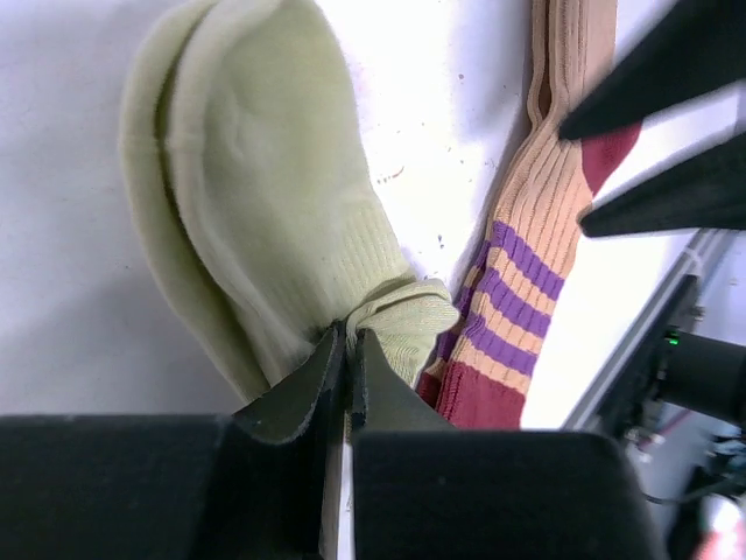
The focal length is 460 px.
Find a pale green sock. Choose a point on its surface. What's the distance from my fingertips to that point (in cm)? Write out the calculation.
Where the fingertips would meet: at (353, 337), depth ≈ 14.9 cm
Pale green sock: at (271, 244), depth ≈ 12.1 cm
Forward = object depth - fingertip depth = 12.1 - 14.9 = -2.8 cm
Right of the fingertips ≈ -2.1 cm
Down from the fingertips ≈ -2.8 cm
Total distance = √(forward² + right² + down²) = √((-2.8)² + (-2.1)² + (-2.8)²) = 4.5 cm
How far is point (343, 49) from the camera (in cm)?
13.6
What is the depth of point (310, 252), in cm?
13.0
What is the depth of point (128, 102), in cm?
9.4
